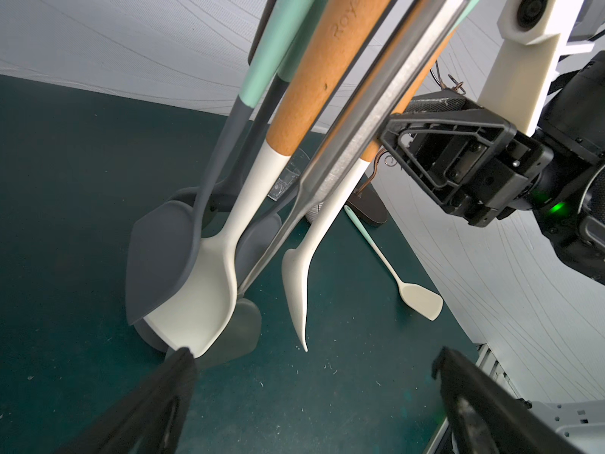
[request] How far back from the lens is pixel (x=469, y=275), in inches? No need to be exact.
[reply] 26
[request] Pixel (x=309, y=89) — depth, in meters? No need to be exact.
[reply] 0.11
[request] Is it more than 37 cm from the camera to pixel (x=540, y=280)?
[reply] yes
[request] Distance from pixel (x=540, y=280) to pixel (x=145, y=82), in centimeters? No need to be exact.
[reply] 90
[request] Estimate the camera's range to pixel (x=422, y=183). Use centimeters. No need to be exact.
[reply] 15
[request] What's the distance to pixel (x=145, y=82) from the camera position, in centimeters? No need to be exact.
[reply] 47
